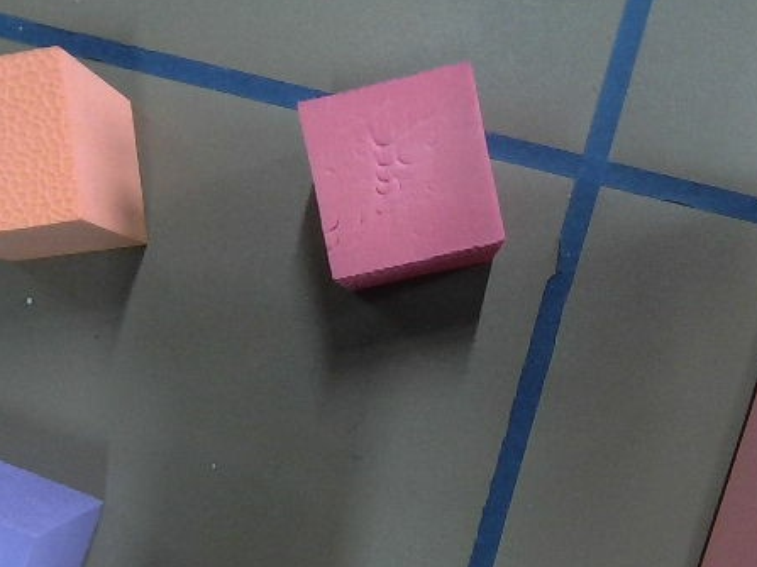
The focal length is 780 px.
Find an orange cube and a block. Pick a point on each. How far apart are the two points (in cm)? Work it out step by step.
Orange cube: pixel (24, 161), depth ~ 27.1 cm
Block: pixel (407, 203), depth ~ 26.3 cm
Difference across the image ~ 13.3 cm
Depth difference = 27.1 - 26.3 = 0.8 cm
Straight-line distance = sqrt(difference across the image**2 + depth difference**2) = sqrt(13.3**2 + 0.8**2) = 13.3 cm
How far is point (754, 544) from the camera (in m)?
0.27
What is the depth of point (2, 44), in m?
0.33
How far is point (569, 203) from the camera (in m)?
0.31
